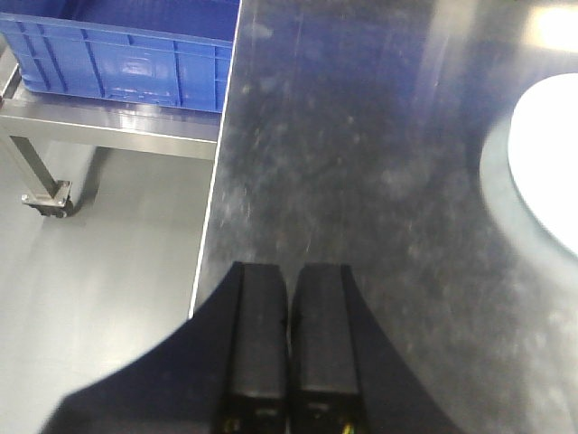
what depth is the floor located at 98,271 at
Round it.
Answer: 44 in
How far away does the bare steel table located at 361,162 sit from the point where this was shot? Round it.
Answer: 12 in
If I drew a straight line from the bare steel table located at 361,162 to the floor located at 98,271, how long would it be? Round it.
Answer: 39 in
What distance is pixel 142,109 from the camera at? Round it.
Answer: 33 in
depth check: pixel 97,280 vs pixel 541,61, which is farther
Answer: pixel 97,280
